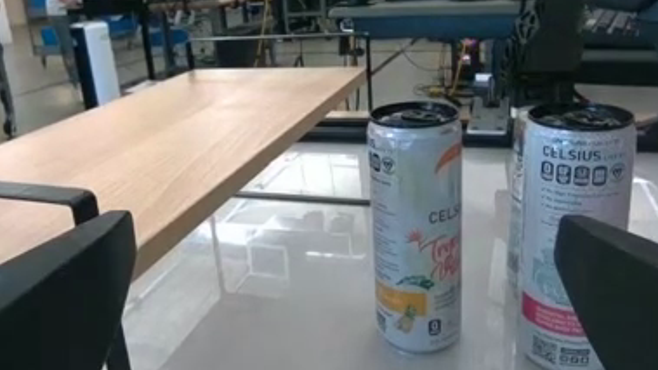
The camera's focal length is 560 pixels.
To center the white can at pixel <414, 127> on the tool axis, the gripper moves 0.057 m right and 0.050 m down.
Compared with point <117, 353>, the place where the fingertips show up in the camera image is higher.
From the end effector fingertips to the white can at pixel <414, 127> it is 0.225 m.
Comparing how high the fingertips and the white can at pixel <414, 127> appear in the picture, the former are lower.
